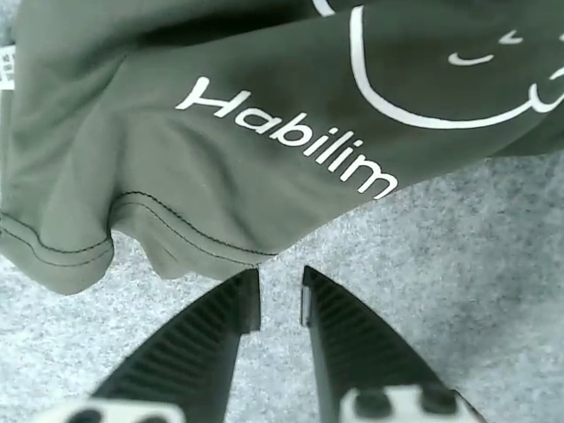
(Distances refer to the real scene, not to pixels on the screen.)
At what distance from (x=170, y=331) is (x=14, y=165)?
0.098 metres

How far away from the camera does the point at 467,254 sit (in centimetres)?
20.0

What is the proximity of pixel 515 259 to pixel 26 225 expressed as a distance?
8.83 inches

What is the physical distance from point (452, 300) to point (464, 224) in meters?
0.047

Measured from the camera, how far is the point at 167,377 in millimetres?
86

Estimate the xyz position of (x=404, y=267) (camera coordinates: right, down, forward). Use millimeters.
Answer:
(61, 28, 201)

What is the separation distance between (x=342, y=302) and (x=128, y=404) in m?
0.061

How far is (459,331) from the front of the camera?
22.5 centimetres

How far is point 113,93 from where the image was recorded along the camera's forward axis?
13.4 centimetres

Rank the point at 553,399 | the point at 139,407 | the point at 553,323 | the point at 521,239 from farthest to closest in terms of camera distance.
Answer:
the point at 553,399 > the point at 553,323 > the point at 521,239 > the point at 139,407

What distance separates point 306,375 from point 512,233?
133 mm

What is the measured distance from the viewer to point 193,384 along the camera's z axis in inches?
3.35

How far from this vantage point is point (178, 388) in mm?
84

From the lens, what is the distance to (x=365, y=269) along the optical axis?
0.200 m

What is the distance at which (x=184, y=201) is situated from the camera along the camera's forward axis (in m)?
0.157

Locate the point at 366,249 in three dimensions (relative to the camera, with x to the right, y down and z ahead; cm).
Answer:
(4.1, 1.8, 19.4)

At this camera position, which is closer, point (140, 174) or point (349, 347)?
point (349, 347)

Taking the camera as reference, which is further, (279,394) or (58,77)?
(279,394)

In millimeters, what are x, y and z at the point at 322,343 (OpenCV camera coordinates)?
(10, 32, 98)

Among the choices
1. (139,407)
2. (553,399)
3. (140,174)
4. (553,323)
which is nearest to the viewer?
(139,407)

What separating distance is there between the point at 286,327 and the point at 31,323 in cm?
12.8

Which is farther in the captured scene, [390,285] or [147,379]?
[390,285]

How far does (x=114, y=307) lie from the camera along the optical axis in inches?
7.91
